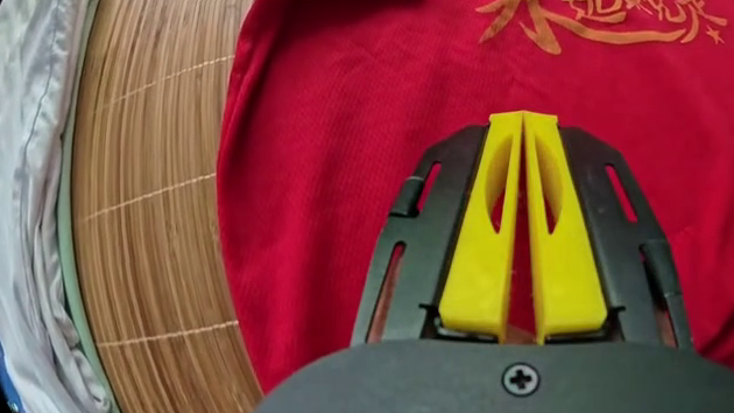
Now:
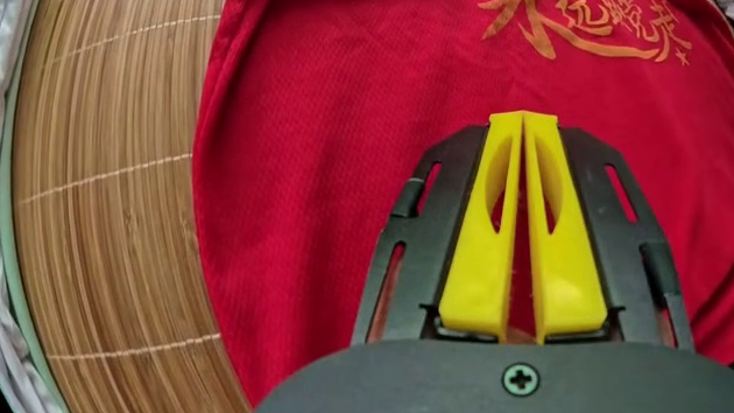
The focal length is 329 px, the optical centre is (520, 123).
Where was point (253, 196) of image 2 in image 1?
[267, 205]
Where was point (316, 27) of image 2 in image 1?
[319, 53]
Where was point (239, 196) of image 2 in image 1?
[256, 205]
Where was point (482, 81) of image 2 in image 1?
[480, 84]
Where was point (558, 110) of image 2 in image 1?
[562, 106]
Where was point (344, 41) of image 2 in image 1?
[344, 62]
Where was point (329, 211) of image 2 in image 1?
[330, 215]
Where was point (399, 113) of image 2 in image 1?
[394, 123]
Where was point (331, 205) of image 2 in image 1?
[332, 210]
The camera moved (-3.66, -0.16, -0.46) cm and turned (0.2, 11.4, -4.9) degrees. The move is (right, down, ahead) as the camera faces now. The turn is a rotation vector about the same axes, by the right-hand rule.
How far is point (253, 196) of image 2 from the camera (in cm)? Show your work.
In image 1: (267, 205)
Lens distortion: too large to triangulate
Depth by eye ≈ 10.0 cm
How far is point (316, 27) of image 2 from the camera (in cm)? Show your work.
In image 1: (319, 53)
Lens distortion: too large to triangulate
Depth by eye ≈ 14.0 cm
